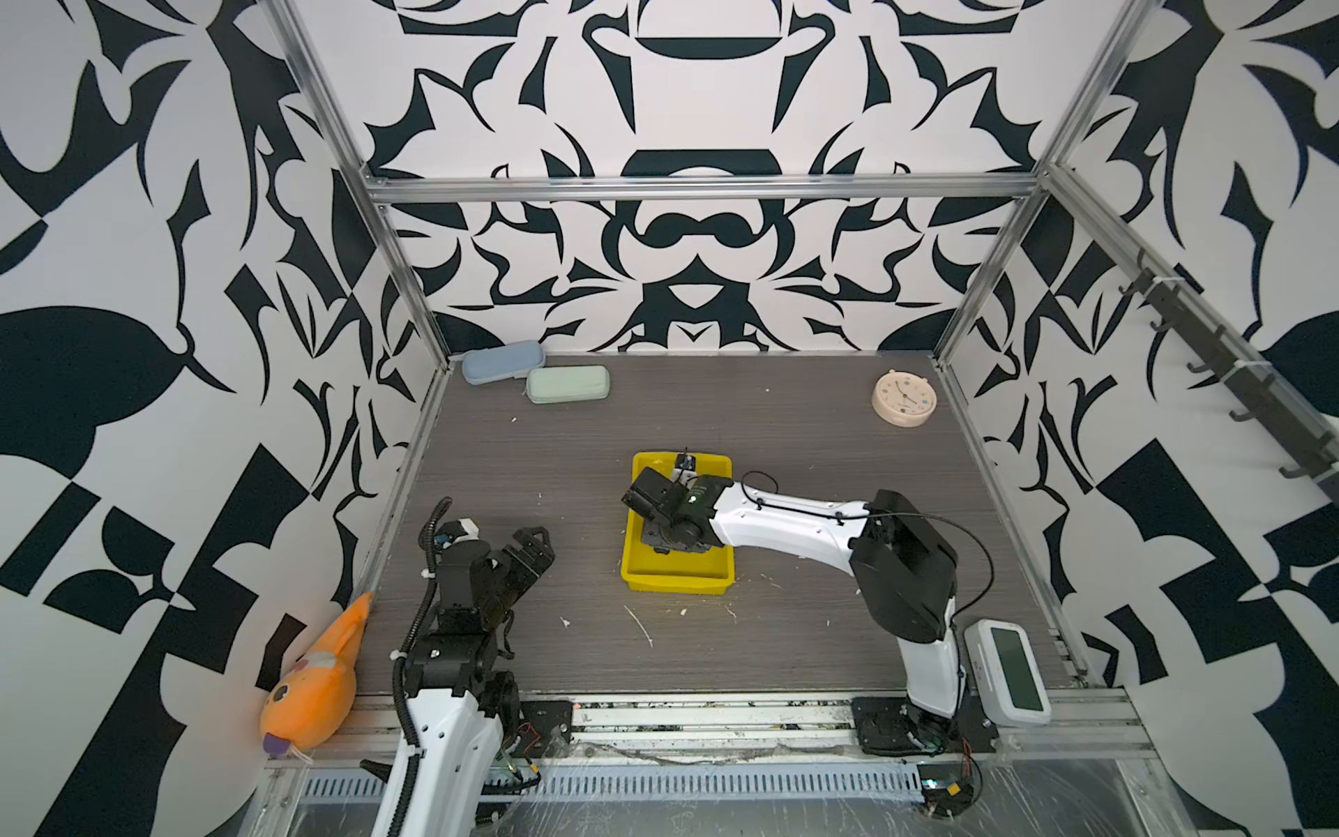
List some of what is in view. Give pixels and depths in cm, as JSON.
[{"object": "green glasses case", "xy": [554, 383], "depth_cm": 114.3}, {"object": "white slotted cable duct", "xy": [833, 785], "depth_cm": 71.4}, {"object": "blue glasses case", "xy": [492, 363], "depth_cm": 119.0}, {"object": "pink round clock", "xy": [901, 399], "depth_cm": 112.1}, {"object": "aluminium base rail", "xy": [607, 728], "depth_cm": 76.5}, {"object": "orange plush fish toy", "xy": [304, 708], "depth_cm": 69.6}]
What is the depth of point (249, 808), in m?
0.701
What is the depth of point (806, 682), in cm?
80.2
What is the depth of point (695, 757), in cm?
73.5
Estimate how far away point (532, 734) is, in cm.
73.7
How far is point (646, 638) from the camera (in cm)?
84.0
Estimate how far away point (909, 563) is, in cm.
52.9
